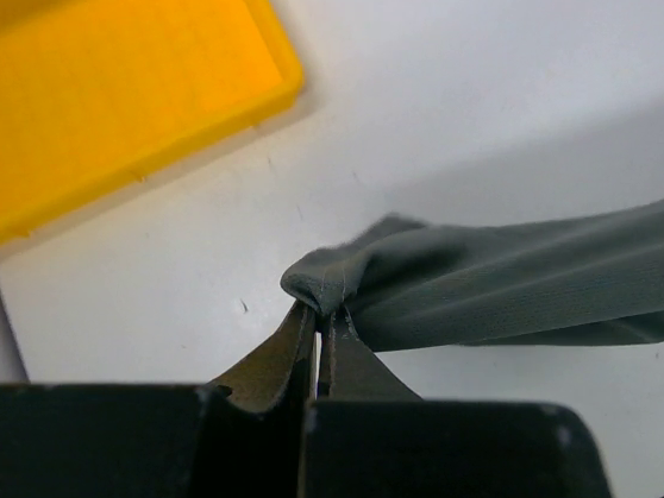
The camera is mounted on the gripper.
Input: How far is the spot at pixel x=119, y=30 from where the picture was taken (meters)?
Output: 0.498 m
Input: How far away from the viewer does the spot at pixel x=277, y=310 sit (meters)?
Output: 0.448 m
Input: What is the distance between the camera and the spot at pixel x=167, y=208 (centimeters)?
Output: 47.1 cm
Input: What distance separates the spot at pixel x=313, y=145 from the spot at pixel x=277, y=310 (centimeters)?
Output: 16.9 cm
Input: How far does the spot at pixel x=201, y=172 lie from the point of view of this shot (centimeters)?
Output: 47.4 cm
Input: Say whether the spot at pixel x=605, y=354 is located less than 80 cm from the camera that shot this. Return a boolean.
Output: true
